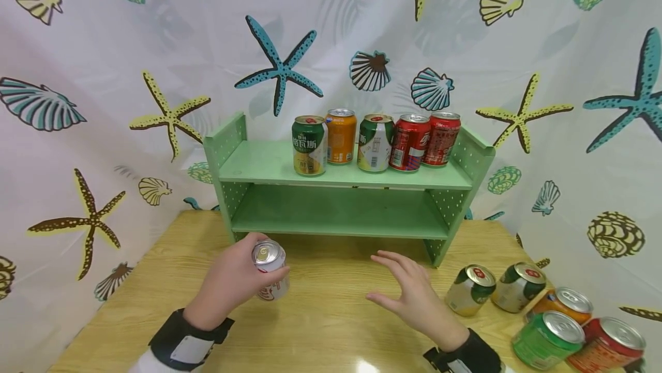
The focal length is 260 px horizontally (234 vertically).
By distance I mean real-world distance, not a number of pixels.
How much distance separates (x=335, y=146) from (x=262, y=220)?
0.266m

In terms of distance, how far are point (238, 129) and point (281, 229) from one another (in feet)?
0.912

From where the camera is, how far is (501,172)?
0.705 metres

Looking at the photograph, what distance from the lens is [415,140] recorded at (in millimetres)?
484

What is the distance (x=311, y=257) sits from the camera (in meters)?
0.663

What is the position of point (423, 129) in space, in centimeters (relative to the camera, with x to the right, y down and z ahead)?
(17.2, -11.5, 47.5)

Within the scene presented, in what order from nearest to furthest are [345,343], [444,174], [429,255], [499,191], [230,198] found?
[345,343] → [444,174] → [230,198] → [429,255] → [499,191]

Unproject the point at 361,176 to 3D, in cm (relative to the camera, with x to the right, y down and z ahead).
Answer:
(6.3, -2.2, 51.7)

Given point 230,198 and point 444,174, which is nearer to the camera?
point 444,174

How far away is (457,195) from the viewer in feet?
1.849

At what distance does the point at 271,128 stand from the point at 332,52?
0.234 metres

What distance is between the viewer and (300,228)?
587 millimetres

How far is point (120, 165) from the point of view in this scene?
1.876ft

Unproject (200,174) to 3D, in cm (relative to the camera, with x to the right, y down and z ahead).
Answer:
(-35.4, -3.4, 71.2)

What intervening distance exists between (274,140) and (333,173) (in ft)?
0.701

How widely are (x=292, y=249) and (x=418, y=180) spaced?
1.255ft

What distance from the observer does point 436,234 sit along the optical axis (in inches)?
22.70

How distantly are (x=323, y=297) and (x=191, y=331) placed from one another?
0.294 meters

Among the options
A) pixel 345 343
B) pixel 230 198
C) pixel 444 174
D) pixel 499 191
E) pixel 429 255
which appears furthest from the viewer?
pixel 499 191

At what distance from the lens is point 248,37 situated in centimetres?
52.2

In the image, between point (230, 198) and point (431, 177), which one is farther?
point (230, 198)

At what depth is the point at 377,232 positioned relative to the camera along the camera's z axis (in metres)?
0.595
